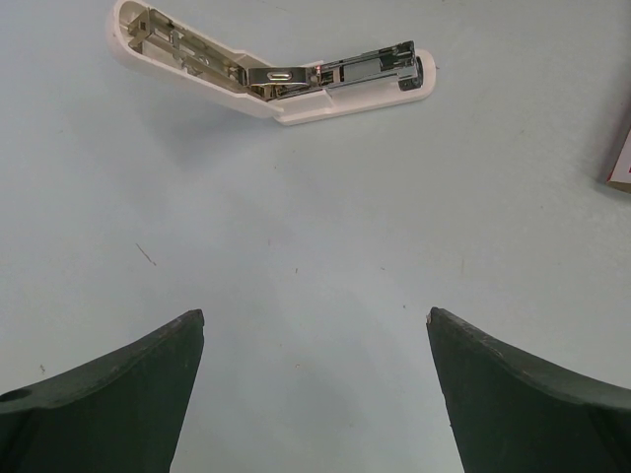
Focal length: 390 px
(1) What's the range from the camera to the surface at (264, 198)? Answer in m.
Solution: 0.264 m.
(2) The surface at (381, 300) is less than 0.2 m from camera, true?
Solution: Nope.
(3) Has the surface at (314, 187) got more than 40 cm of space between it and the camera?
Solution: Nope.
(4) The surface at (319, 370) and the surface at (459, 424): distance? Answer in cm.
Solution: 14.3 cm.
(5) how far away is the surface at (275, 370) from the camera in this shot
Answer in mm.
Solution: 258 mm.
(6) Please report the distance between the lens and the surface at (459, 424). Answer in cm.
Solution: 11.5 cm.
